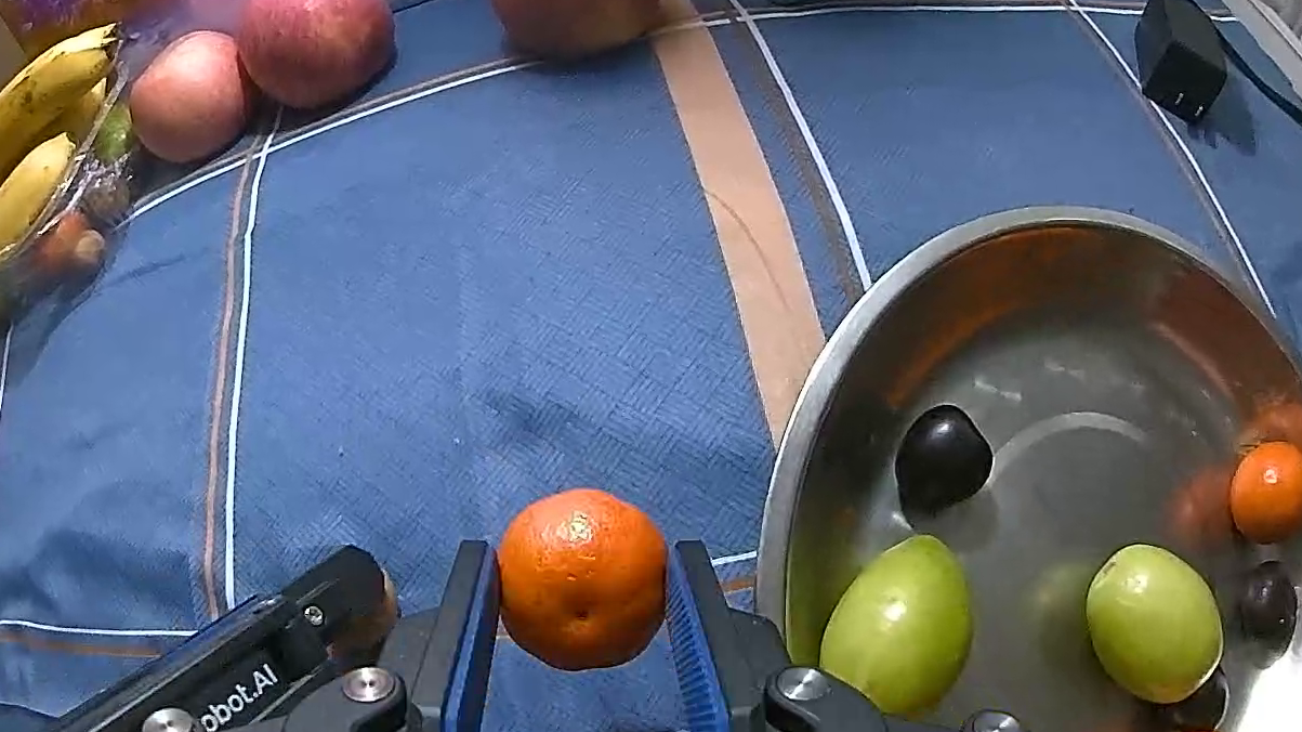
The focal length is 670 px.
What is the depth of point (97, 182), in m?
0.266
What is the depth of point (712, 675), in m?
0.084
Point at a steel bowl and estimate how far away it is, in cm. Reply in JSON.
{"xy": [1116, 371], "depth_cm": 17.5}
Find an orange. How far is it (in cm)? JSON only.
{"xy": [580, 557], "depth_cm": 11.9}
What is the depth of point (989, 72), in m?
0.230
